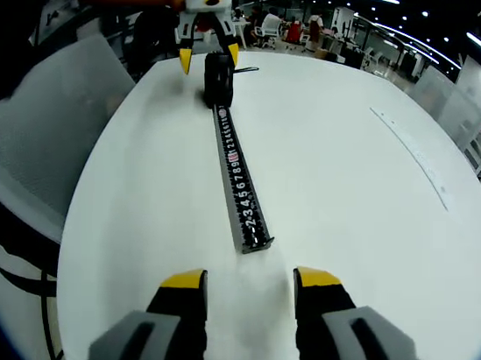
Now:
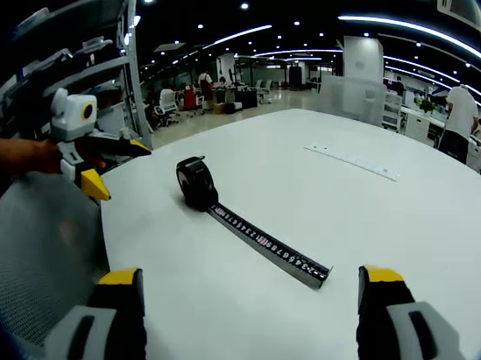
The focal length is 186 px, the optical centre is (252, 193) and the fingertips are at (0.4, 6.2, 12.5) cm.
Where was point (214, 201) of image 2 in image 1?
[225, 102]
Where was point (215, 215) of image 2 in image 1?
[215, 115]
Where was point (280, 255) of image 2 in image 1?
[235, 182]
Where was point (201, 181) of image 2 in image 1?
[217, 73]
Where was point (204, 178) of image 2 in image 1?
[221, 71]
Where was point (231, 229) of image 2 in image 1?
[217, 132]
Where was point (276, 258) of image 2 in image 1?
[227, 181]
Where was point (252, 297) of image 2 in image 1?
[171, 223]
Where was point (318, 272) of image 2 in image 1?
[255, 233]
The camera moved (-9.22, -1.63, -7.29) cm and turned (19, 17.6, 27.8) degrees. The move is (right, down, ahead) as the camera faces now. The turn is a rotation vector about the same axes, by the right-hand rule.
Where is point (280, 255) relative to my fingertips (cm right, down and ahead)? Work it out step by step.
In image 1: (235, 182)
Lens distortion: small
With the camera's turn undone = (235, 182) rotated by (-19, -17.6, -27.8) degrees = (186, 270)
Parallax in x = 186 − 280 = -94 px
Pixels from centre = 186 − 252 = -66 px
Depth = (focal length × move right − pixels from centre × move ahead) ÷ parallax = (186 × (-9.22) − (-66) × (-7.29)) ÷ (-94) = (-1714.92 − 481.14) ÷ (-94) = -2196.06 ÷ (-94) = 23.4 cm
Right of the camera ≈ 3.8 cm
Down from the camera ≈ 8.2 cm
Offset = (right, down, depth) − fingertips = (3.8, 8.2, 23.4) − (0.4, 6.2, 12.5) = (3.4, 2.0, 10.9) cm
Between the fingers? no
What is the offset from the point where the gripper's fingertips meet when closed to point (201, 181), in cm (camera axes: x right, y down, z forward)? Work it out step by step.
In image 1: (217, 73)
Lens distortion: too large to triangulate
Depth by eye ≈ 31.1 cm
Right of the camera ≈ -8.8 cm
Down from the camera ≈ -2.0 cm
Offset = (right, down, depth) − fingertips = (-8.8, -2.0, 31.1) − (0.4, 6.2, 12.5) = (-9.2, -8.2, 18.6) cm
Between the fingers? no
